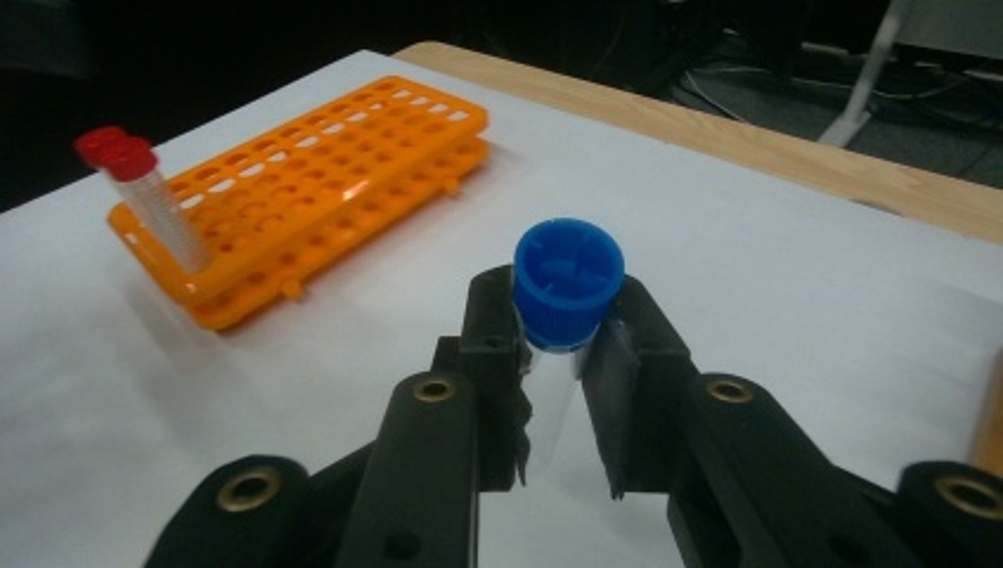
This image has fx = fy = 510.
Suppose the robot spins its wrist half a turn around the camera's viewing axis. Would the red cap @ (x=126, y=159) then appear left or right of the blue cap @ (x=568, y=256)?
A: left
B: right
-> B
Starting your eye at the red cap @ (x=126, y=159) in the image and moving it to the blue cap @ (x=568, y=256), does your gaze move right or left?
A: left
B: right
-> B
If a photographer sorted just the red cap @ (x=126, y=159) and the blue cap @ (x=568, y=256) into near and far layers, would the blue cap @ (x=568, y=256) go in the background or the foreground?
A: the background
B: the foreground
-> B
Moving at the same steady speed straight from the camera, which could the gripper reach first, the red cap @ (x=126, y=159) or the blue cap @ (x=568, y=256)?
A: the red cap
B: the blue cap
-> B
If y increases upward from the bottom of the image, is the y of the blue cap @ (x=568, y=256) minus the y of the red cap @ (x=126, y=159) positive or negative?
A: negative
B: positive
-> A
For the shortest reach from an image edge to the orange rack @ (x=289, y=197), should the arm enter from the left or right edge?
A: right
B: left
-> B
